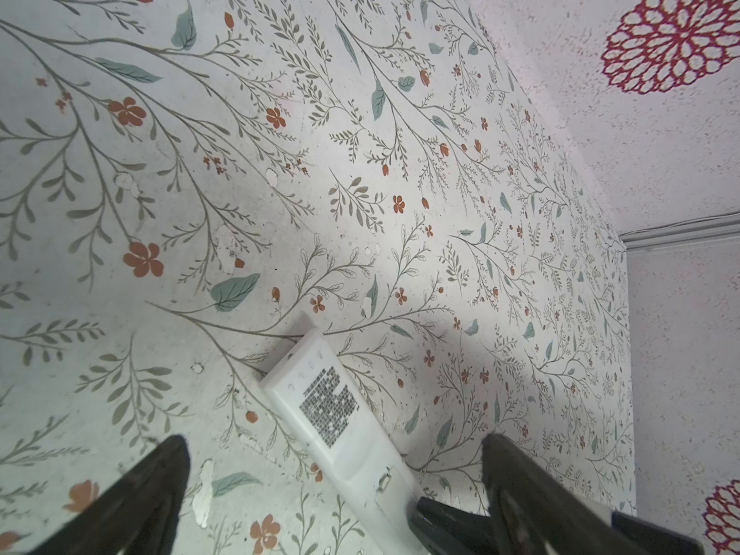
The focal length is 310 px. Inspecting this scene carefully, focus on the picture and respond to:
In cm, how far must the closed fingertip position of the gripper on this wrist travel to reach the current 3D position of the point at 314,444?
10.5

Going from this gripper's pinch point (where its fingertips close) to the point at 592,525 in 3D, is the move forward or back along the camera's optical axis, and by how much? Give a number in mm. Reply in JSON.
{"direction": "back", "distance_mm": 27}

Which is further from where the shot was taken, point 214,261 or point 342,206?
point 342,206

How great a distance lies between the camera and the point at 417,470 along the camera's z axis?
26.9 cm

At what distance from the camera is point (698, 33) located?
0.468 m

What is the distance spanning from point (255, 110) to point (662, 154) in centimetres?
75.9

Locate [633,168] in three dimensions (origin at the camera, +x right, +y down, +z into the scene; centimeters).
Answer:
(51.8, -20.3, 67.3)

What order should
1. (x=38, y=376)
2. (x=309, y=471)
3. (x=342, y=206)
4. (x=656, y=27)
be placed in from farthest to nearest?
(x=656, y=27) > (x=342, y=206) > (x=309, y=471) > (x=38, y=376)

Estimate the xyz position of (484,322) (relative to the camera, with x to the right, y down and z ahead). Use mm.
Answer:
(125, 47, 364)

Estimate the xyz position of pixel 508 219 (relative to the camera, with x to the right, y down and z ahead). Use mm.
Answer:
(178, -72, 430)

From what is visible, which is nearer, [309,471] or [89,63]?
[89,63]

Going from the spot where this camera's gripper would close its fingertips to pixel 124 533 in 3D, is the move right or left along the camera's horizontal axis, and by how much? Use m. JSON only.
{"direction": "left", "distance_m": 0.039}

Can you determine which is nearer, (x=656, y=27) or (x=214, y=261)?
(x=214, y=261)

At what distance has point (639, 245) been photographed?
0.815 m

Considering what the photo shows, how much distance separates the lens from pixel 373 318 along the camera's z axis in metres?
0.254

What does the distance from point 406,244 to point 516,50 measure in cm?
42.7

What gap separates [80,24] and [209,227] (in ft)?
0.372

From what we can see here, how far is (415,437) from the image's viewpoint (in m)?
0.271

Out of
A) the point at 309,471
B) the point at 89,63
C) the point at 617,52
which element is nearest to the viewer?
the point at 89,63

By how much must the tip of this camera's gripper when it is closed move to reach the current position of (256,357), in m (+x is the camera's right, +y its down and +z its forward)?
(-0.061, -0.003, 0.094)

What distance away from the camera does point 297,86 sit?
0.230m

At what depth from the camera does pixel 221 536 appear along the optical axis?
6.46 inches

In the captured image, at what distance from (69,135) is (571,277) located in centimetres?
63.8

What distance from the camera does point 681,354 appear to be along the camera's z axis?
2.335ft

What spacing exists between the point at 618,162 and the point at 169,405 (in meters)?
0.828

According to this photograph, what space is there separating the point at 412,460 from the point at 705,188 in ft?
2.637

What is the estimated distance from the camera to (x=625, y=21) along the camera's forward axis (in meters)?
0.467
